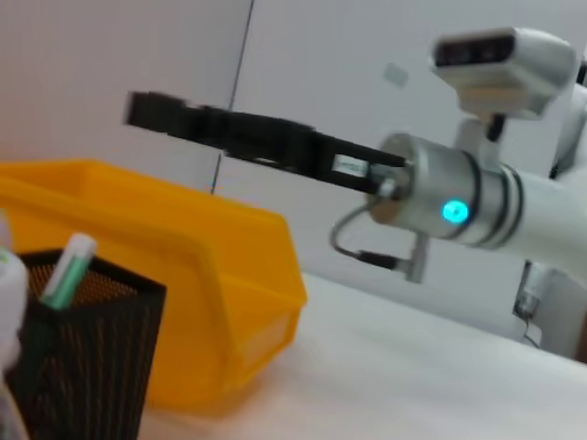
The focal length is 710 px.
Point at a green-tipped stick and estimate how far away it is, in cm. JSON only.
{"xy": [67, 265], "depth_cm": 36.8}
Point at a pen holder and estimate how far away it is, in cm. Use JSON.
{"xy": [81, 359], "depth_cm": 32.5}
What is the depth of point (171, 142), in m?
0.81
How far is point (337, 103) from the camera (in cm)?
88.1
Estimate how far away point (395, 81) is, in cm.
85.8
